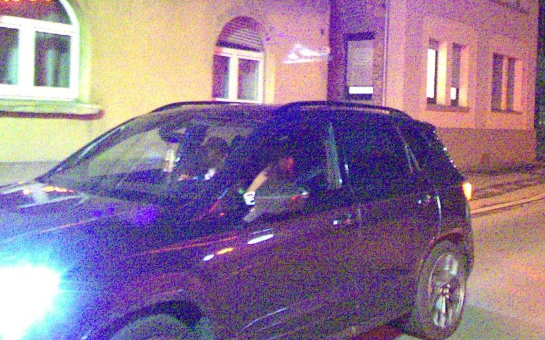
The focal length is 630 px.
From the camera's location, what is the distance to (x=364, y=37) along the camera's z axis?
51.5ft

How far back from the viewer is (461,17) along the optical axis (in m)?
16.9

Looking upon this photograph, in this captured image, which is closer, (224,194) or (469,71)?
(224,194)

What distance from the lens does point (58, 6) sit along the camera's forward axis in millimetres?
8312

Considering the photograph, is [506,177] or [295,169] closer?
[295,169]

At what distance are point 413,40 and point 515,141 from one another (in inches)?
275

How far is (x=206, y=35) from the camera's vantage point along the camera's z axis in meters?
9.88

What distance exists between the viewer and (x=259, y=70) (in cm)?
1131

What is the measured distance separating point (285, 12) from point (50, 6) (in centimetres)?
458

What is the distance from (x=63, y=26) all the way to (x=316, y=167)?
17.8 ft

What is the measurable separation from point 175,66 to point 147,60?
56 cm

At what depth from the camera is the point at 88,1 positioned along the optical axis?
8.06 meters

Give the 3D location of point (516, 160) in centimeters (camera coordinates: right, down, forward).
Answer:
(712, -31, 1972)

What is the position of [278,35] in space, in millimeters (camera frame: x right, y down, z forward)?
(100, -2324, 11254)

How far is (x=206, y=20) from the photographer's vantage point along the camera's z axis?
984 cm

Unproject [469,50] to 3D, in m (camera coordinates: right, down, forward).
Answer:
(5.27, -3.15, 17.69)

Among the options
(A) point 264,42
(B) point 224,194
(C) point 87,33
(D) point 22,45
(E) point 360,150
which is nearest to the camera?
(E) point 360,150

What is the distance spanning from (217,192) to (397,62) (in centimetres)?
1129

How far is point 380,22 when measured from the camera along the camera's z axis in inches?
599

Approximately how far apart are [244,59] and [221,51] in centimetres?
96

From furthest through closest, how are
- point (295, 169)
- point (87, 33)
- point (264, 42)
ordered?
point (264, 42), point (87, 33), point (295, 169)

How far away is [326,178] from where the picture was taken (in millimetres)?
3940

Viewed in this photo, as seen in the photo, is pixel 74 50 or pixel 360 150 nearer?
pixel 360 150
